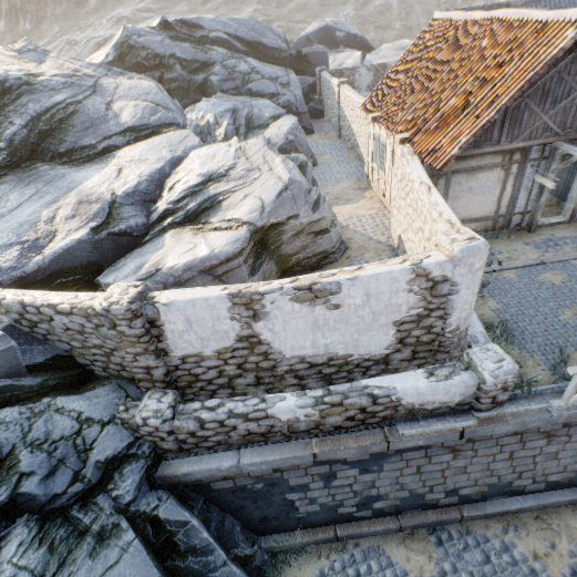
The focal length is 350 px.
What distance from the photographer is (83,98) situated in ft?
47.7

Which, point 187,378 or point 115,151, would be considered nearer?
point 187,378

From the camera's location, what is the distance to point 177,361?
6.93 meters

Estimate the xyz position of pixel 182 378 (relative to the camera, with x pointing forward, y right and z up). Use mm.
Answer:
(7244, -2146, -1779)

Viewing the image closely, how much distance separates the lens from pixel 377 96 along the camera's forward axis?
46.5 feet

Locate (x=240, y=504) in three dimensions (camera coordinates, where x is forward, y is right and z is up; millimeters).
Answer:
(7994, -1037, -4618)

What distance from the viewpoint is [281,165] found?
10.3m

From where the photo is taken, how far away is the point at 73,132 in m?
13.4

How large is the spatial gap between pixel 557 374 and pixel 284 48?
26.1 metres

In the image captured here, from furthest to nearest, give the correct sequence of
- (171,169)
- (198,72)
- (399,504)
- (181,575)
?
(198,72), (171,169), (399,504), (181,575)

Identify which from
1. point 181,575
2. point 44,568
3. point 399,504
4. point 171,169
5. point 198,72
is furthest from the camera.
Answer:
point 198,72

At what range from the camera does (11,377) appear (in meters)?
6.50

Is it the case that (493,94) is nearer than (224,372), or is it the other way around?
(224,372)

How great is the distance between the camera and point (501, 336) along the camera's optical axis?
8568 millimetres

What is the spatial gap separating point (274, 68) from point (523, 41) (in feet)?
58.2

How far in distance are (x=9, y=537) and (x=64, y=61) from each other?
63.2 feet

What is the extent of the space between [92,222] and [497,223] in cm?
1228

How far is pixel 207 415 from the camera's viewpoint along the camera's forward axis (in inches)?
263

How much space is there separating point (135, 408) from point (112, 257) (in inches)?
186

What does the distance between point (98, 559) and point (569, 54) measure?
14.0 metres

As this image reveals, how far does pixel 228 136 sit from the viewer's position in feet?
54.4

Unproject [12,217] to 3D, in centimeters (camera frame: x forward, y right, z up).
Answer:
(983, -787, 204)
